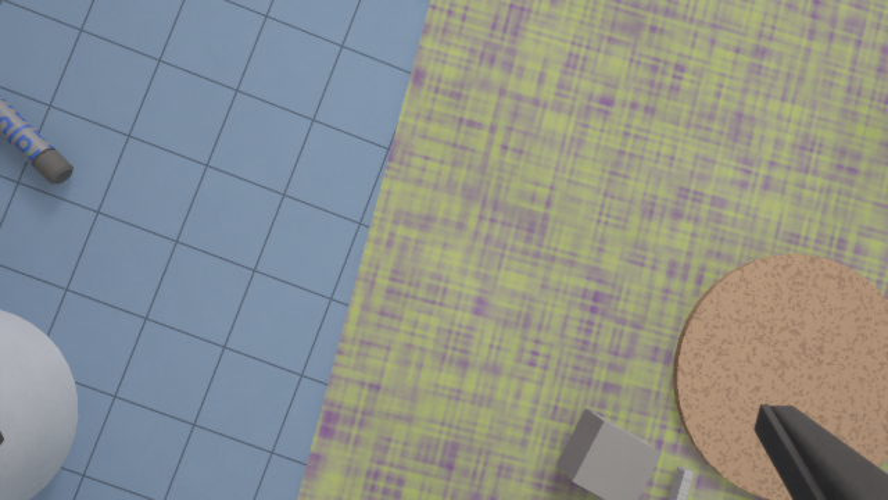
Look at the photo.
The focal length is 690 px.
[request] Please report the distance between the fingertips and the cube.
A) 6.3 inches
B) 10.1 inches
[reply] A)
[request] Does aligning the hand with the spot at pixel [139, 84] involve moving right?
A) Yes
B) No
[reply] B)
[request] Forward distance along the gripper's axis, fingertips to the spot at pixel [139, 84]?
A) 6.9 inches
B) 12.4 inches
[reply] A)
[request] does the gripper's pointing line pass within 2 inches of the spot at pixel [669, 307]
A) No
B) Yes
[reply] A)
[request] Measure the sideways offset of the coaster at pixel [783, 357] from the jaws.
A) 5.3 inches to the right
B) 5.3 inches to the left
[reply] A)
